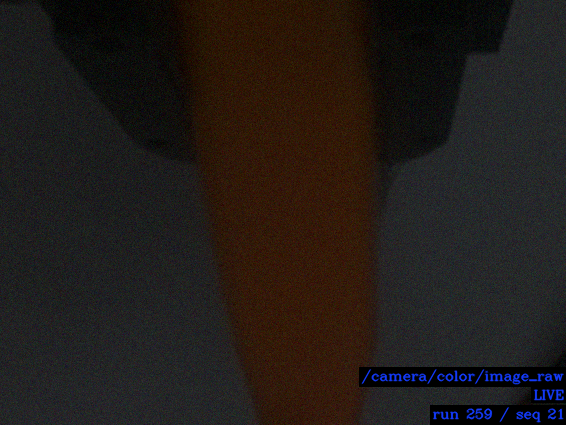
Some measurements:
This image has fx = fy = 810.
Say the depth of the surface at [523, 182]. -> Approximately 20.5 centimeters.
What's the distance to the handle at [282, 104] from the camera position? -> That's 8.6 centimeters.
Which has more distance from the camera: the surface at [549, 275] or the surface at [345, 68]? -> It's the surface at [549, 275].
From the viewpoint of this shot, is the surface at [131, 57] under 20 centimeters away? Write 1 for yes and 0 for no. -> 1
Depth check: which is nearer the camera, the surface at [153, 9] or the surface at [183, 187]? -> I'd say the surface at [153, 9].
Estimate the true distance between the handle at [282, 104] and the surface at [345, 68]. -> Best guess: 0.8 centimeters.
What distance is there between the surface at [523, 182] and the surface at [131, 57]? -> My estimate is 14.8 centimeters.
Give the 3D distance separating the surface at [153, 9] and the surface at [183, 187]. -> It's about 9.6 centimeters.
